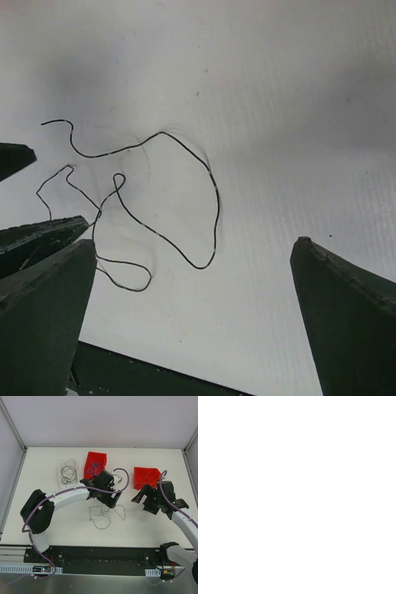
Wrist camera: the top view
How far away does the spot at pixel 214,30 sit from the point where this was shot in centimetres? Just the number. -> 22.4
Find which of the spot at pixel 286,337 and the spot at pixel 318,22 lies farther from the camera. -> spot at pixel 286,337
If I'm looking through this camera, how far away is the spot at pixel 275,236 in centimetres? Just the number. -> 24.9
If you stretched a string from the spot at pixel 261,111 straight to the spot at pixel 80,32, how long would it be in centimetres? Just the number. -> 17.0
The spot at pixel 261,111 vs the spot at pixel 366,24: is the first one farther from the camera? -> yes
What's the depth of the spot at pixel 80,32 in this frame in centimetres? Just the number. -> 28.7
